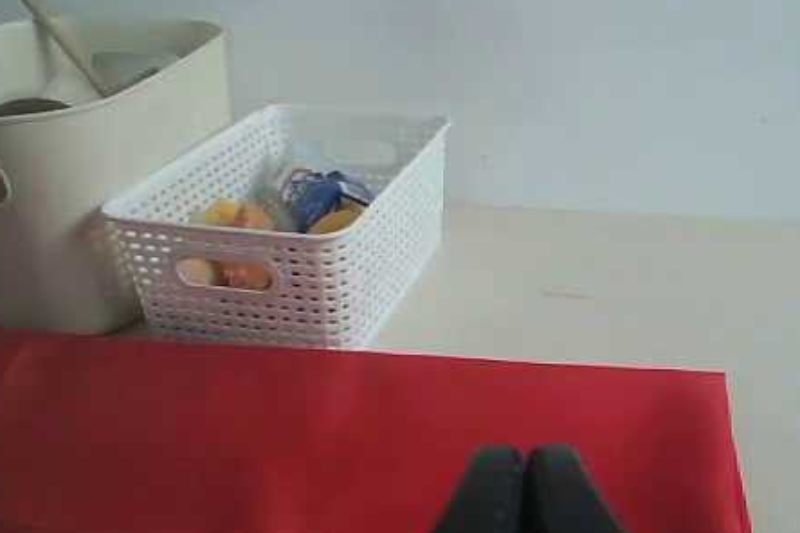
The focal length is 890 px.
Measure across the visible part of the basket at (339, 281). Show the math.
Actual span ~ 22.3 cm
Opposite edges: (106, 216), (439, 233)
Span in the image = sqrt((439 - 106)**2 + (233 - 216)**2) = 333 px
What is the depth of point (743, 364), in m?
0.515
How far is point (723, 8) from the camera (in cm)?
61.7
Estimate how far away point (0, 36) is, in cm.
66.2
